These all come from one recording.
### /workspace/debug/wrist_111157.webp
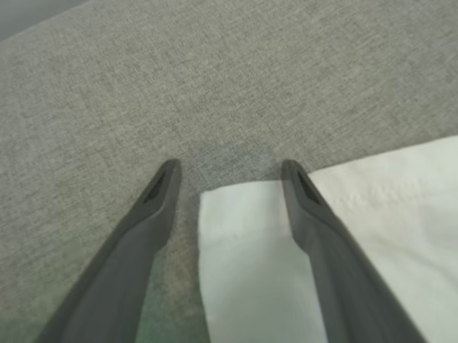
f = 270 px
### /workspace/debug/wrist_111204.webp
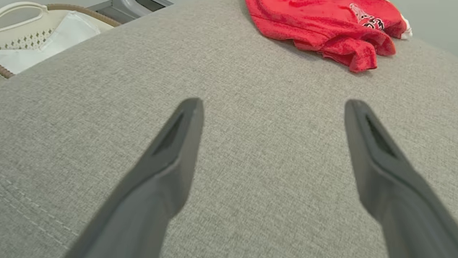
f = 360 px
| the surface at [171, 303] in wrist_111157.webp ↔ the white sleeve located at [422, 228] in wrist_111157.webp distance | 85 mm. |
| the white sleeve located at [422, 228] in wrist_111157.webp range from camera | 91 mm. |
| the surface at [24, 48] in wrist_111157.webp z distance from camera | 104 mm. |
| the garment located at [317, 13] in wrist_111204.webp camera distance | 343 mm. |
